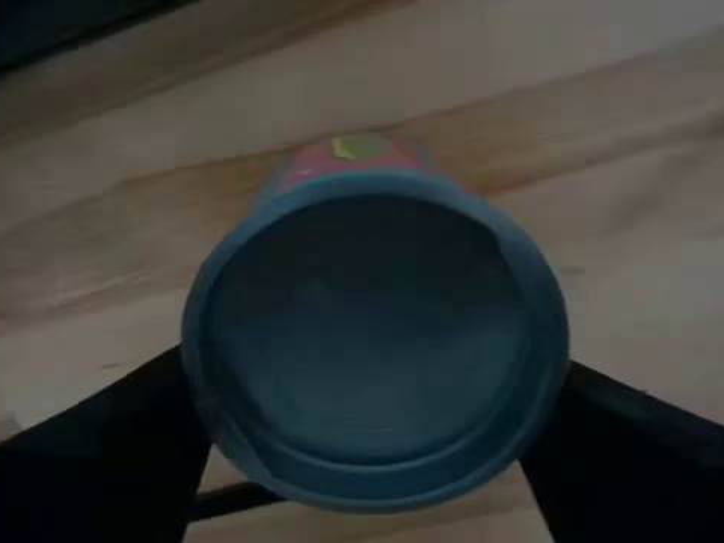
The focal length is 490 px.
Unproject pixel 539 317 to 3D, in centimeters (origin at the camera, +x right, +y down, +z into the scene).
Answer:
(2.7, 0.7, 7.8)

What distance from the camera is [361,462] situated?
89mm

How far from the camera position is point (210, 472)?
16.4 cm

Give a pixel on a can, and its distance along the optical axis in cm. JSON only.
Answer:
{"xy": [374, 347], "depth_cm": 8.6}

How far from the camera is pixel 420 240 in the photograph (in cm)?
7.9

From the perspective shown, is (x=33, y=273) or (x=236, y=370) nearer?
(x=236, y=370)

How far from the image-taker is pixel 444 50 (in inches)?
4.50

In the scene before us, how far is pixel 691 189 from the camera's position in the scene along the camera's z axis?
130mm

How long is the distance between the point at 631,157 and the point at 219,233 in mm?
106

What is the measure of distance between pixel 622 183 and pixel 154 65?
11.9cm

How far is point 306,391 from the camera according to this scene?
8.7cm

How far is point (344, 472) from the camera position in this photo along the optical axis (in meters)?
0.09

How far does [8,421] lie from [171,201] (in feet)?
0.33

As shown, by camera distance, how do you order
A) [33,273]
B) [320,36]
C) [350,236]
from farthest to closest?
[33,273]
[320,36]
[350,236]

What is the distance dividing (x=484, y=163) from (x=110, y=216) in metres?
0.10

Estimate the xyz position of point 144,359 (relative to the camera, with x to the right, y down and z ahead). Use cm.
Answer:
(-6.7, 2.7, 14.5)

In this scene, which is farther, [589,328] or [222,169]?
[589,328]

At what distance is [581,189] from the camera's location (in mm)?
129
